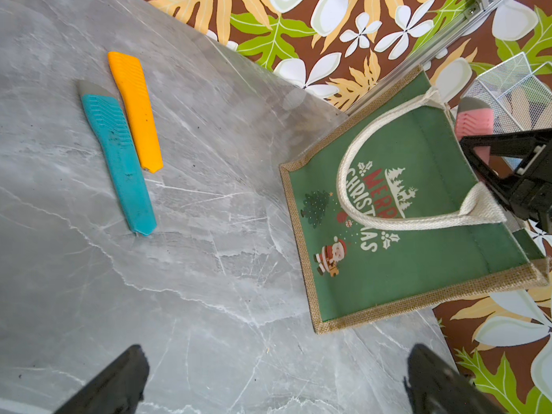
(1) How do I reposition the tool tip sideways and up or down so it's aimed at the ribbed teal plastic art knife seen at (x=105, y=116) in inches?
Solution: Shift 6.6 in left and 1.9 in up.
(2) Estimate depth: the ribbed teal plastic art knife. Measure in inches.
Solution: It's 10.3 in away.
